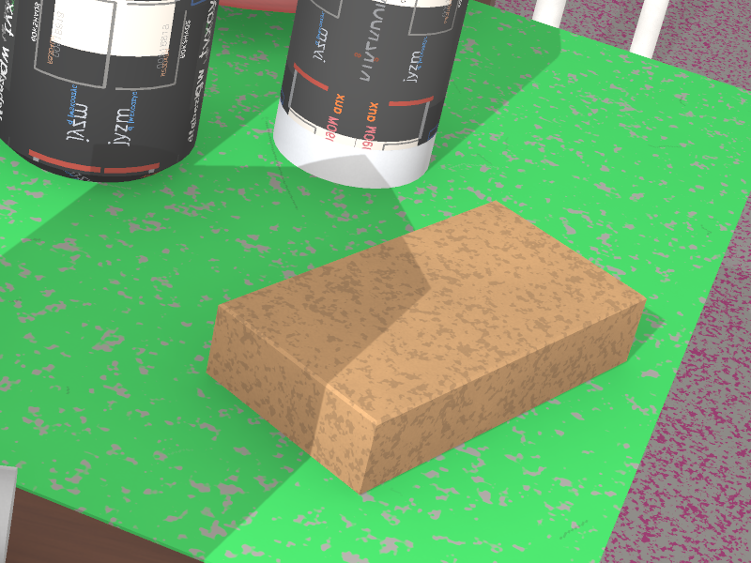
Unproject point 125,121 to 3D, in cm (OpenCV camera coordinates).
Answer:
(-7.8, -5.0, 59.4)

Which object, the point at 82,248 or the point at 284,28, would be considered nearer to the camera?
the point at 82,248

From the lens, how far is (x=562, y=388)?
0.560 metres

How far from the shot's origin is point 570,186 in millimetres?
671

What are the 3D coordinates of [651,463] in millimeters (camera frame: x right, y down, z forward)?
(243, 160, 1671)

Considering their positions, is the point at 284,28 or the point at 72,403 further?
the point at 284,28

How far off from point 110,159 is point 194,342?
3.29 inches

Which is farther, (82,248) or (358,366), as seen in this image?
(82,248)

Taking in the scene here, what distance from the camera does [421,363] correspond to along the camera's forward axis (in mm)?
517

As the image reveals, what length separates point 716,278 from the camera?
1964 mm

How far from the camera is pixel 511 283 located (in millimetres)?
561

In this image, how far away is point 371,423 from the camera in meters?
0.492

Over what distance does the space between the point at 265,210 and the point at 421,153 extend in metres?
0.063

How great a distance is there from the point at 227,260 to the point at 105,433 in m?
0.098

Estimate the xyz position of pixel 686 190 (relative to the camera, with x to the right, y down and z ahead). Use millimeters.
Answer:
(112, -33, 685)

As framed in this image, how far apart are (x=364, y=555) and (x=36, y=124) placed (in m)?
0.194

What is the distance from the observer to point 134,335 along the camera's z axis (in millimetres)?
545

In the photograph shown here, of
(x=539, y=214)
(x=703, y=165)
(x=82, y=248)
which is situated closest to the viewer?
(x=82, y=248)

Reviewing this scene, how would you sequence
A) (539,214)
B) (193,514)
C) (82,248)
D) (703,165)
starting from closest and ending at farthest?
(193,514), (82,248), (539,214), (703,165)

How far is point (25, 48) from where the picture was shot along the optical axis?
587 millimetres

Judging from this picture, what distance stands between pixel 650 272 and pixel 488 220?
0.237 feet

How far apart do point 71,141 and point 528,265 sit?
5.84 inches

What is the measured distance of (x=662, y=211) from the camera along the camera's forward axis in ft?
2.194
